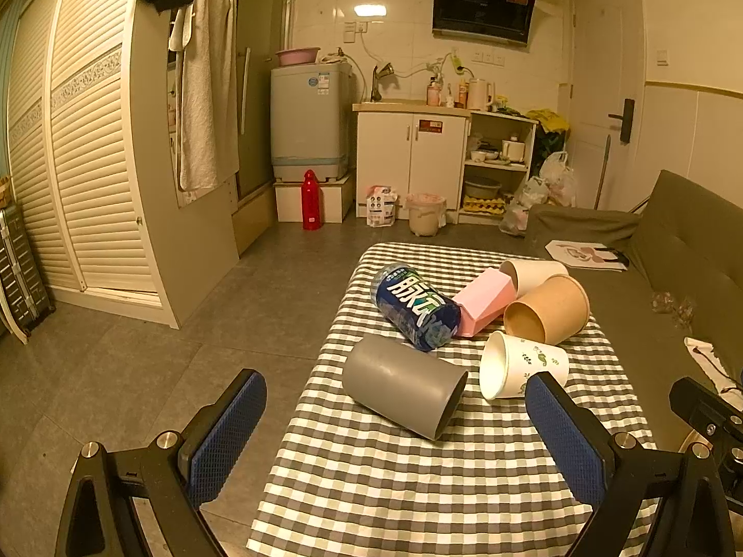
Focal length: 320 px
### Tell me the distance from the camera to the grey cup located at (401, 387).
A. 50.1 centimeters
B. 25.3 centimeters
B

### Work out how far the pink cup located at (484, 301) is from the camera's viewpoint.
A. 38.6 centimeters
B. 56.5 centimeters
A

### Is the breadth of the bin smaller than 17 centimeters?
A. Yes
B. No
B

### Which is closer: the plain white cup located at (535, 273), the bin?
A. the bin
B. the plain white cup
B

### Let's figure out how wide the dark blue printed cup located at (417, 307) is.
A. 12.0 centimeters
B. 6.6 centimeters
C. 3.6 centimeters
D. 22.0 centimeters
B

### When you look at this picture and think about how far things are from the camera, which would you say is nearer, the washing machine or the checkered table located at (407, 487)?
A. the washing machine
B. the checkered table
B

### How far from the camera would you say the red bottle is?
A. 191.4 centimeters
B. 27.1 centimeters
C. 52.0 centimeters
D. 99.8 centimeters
A

